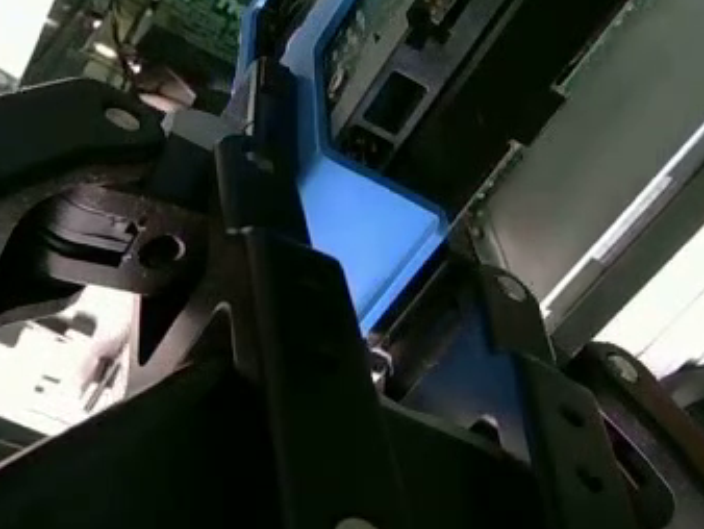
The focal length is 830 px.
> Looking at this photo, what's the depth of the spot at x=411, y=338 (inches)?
5.2 in
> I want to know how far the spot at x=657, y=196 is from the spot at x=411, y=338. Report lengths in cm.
23.0 cm
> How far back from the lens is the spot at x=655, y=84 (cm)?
38.0 cm
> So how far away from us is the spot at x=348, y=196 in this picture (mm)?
131 mm
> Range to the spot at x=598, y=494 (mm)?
91 mm
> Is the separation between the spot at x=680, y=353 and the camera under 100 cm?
Yes
